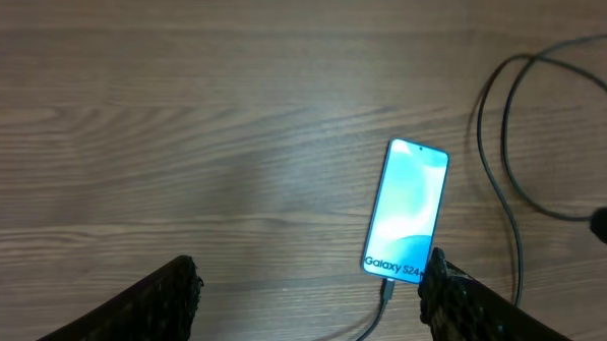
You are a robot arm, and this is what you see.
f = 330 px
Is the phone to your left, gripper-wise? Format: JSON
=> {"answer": false}
